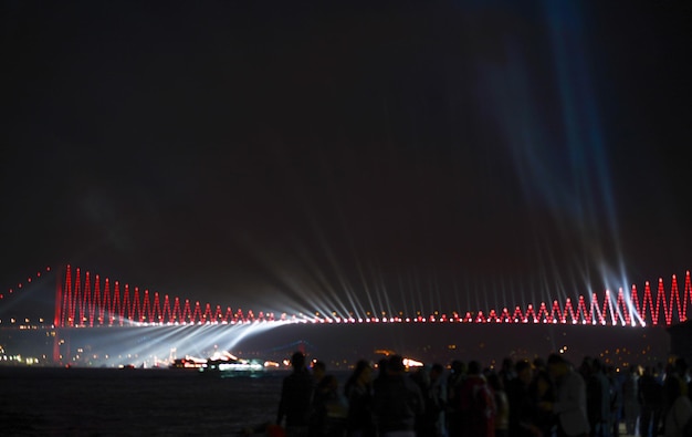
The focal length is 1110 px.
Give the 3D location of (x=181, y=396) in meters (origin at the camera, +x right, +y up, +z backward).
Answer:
(-10.46, -11.34, -70.94)

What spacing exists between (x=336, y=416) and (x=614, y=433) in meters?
11.2

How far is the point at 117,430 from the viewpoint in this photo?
34.4m

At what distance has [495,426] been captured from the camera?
39.7ft

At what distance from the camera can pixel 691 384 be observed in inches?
598

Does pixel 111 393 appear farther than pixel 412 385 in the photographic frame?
Yes

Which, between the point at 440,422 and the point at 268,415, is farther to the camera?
the point at 268,415

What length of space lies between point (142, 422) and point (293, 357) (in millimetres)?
28825

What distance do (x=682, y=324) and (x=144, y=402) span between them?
31.7m

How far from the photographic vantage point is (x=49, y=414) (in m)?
46.9

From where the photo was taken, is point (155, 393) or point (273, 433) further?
point (155, 393)

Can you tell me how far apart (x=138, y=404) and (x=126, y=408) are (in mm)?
5820

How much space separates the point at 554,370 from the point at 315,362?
2.83 m

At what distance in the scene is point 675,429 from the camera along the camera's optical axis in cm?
1063

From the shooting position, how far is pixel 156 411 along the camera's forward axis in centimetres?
4897

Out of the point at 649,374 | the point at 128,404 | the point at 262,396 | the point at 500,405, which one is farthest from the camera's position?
the point at 262,396

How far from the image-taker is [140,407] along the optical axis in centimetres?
5356

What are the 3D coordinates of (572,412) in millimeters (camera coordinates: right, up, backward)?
(2241, -1918, -11031)

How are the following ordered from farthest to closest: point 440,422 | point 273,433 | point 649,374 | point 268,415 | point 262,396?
point 262,396 → point 268,415 → point 649,374 → point 440,422 → point 273,433

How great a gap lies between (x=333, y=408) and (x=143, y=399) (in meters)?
55.4

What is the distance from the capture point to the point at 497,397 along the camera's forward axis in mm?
12156

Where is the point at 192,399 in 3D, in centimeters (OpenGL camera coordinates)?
(-882, -1045, -6412)

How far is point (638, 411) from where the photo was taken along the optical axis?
22.1m
